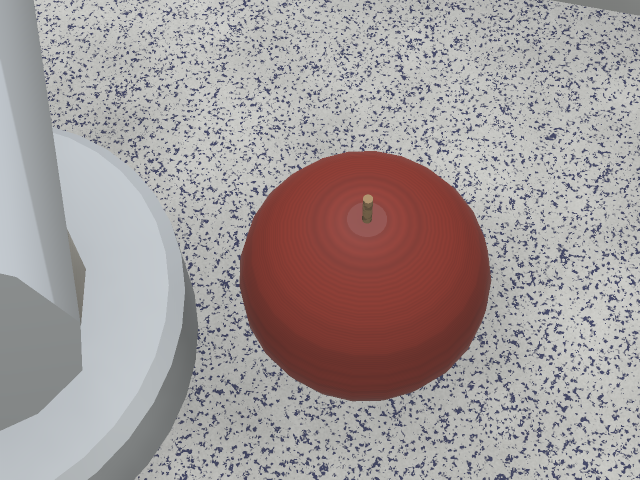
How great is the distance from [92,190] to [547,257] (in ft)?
0.481

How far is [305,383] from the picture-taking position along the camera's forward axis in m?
0.248

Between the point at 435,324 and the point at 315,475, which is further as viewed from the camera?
the point at 315,475

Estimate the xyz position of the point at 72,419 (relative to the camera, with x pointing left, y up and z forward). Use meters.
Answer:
(0.065, -0.047, 0.239)

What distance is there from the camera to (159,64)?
0.338 meters

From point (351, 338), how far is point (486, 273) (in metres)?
0.044

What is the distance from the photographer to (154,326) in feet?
0.822

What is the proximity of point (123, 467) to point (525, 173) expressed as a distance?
0.164 m

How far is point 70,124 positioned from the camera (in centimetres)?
32.6

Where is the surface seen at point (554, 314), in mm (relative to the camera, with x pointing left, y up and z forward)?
(-75, -24, 287)

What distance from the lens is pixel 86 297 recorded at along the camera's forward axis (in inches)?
10.04

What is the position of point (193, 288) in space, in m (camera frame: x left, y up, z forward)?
(0.041, -0.016, 0.294)

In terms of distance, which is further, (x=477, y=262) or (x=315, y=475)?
(x=315, y=475)

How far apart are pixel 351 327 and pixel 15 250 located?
9.9 cm

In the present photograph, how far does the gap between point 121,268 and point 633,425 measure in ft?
0.519

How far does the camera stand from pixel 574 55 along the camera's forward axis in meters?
0.336

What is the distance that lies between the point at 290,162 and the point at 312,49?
51 mm

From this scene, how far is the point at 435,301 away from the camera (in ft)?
0.750

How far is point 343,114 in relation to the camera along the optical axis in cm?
32.6

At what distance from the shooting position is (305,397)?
0.906ft

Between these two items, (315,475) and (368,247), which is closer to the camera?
(368,247)
